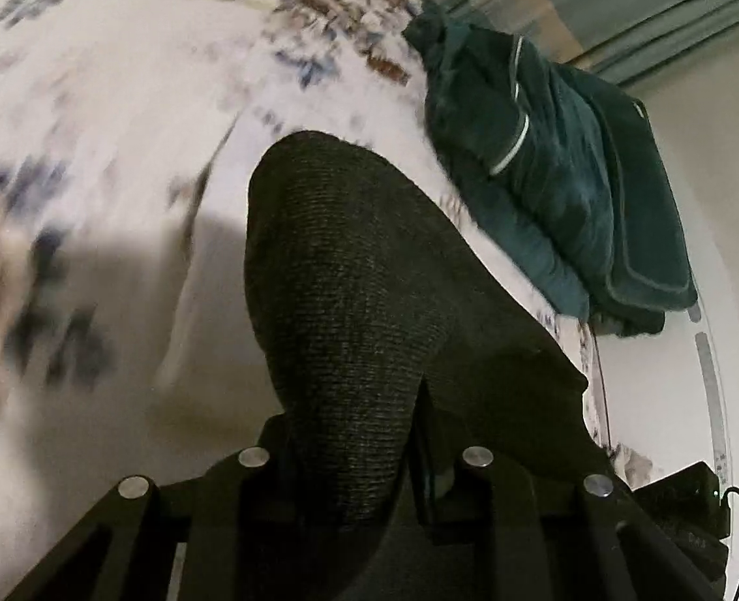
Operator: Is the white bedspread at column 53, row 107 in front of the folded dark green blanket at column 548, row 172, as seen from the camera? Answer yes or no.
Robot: Yes.
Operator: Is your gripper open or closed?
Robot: It is partly open, with its fingers apart and dark fabric between them.
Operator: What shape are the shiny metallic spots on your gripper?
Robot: They are round, like small discs.
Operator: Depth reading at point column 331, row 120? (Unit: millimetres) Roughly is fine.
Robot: About 414 millimeters.
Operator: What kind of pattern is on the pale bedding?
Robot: It has a floral-looking pattern with blue and brown patches.
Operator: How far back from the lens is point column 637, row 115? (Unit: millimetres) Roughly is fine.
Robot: About 778 millimeters.
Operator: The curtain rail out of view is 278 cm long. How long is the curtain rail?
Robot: 278 cm
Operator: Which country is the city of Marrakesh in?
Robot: Marrakesh is in Morocco.
